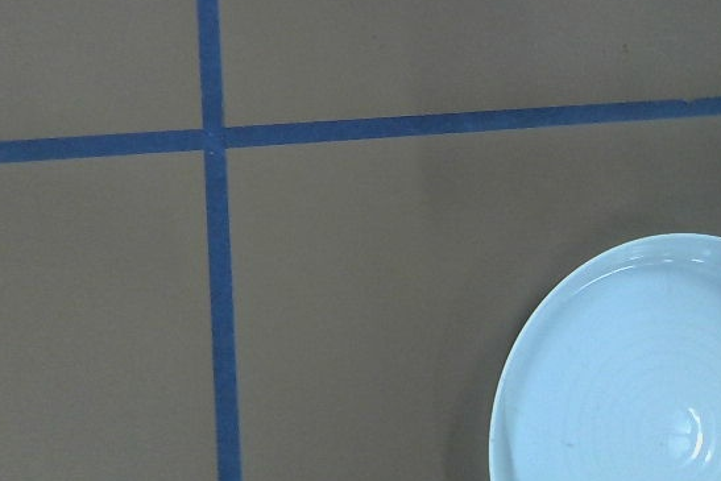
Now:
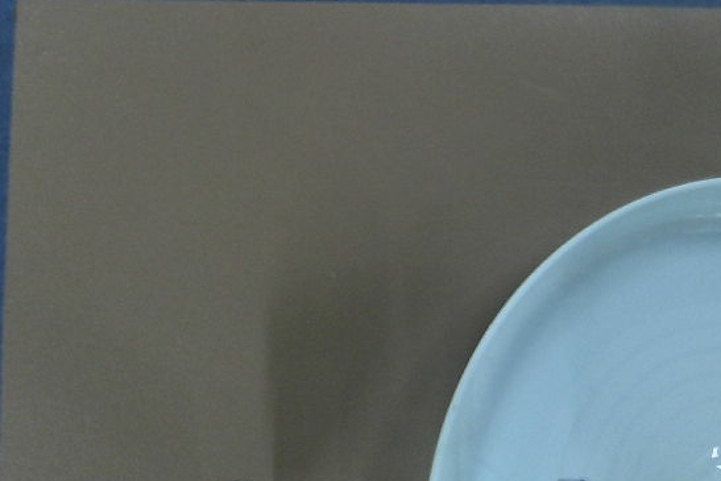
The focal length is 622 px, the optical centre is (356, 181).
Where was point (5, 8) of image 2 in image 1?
[220, 155]
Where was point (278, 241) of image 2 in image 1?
[391, 286]
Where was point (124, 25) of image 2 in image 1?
[289, 161]
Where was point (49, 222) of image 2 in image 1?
[257, 283]
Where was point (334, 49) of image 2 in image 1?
[415, 165]
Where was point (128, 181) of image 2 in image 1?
[300, 255]
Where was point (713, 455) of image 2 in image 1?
[661, 399]
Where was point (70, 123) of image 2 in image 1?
[263, 223]
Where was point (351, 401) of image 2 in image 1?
[441, 379]
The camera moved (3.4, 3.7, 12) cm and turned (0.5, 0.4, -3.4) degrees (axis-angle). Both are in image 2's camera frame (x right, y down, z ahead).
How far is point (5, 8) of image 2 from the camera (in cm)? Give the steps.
In image 1: (220, 155)
Lens distortion: small
With the camera's turn undone = (220, 155) rotated by (-0.5, -0.4, 3.4) degrees = (217, 152)
Parallax in x = 217 − 5 = 212 px
Pixels from centre = 217 − 356 = -139 px
Depth = (focal length × move right − pixels from centre × move ahead) / parallax = (622 × 3.4 − (-139) × 12) / 212 = (2114.8 − (-1668)) / 212 = 3782.8 / 212 = 17.8 cm
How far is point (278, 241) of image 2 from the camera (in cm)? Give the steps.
In image 1: (391, 286)
Lens distortion: small
With the camera's turn undone = (391, 286) rotated by (-0.5, -0.4, 3.4) degrees = (380, 293)
Parallax in x = 380 − 278 = 102 px
Pixels from centre = 380 − 356 = 24 px
Depth = (focal length × move right − pixels from centre × move ahead) / parallax = (622 × 3.4 − 24 × 12) / 102 = (2114.8 − 288) / 102 = 1826.8 / 102 = 17.9 cm
